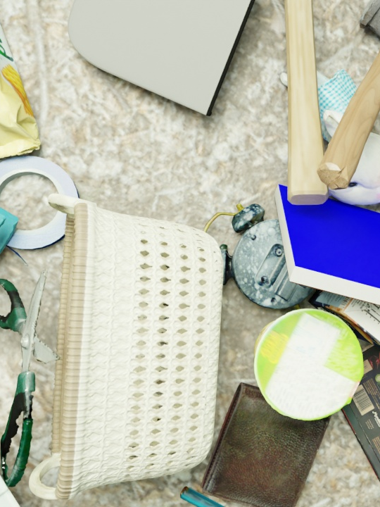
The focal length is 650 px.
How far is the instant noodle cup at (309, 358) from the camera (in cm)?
62.0
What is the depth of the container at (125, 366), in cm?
56.4
